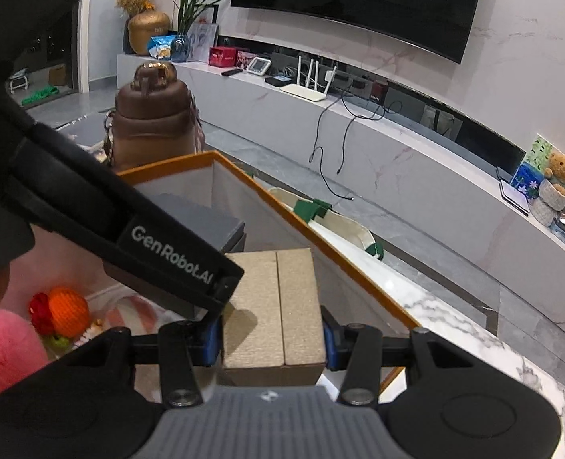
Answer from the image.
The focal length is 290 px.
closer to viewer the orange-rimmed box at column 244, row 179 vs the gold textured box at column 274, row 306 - the gold textured box
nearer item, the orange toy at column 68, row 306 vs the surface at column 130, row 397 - the surface at column 130, row 397
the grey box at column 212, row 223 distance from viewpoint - 19.0 centimeters
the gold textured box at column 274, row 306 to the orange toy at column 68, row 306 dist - 17.9 centimeters
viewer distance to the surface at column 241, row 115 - 142.8 centimeters
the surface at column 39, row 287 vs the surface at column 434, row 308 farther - the surface at column 434, row 308
